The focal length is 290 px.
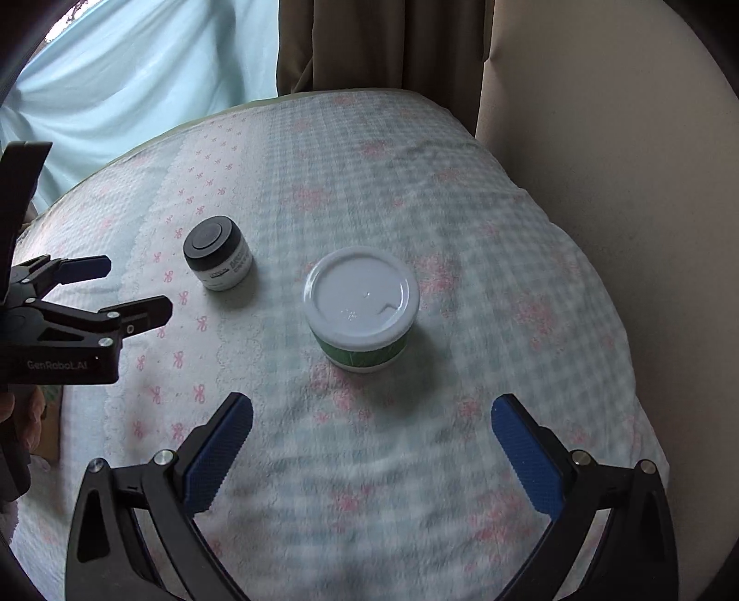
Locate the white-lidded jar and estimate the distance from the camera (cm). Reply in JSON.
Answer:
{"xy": [362, 308], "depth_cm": 16.1}

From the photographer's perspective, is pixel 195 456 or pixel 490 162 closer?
pixel 195 456

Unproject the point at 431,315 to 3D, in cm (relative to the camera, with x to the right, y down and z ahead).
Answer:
(4.6, -0.1, 20.9)

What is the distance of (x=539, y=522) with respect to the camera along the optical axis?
132 mm

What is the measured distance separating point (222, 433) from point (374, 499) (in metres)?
0.114

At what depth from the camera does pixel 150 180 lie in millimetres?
327

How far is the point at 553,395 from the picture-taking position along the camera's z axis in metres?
0.177

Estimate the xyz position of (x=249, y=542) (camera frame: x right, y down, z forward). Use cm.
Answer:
(-8.1, 15.1, 13.3)

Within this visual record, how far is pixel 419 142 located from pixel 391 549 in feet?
1.447

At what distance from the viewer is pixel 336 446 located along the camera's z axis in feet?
0.559

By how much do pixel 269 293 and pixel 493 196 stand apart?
0.264m

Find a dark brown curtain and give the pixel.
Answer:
[378,46]

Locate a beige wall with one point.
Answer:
(623, 139)

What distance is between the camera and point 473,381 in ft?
0.609

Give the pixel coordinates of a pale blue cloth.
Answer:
[138,79]

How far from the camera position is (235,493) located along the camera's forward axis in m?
0.151

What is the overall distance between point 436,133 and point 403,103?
132 millimetres

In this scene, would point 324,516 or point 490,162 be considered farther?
point 490,162

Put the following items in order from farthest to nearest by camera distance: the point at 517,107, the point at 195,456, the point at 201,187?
the point at 517,107 > the point at 201,187 > the point at 195,456

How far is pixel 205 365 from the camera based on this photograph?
195 mm

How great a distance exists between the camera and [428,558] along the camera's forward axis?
12.7 centimetres
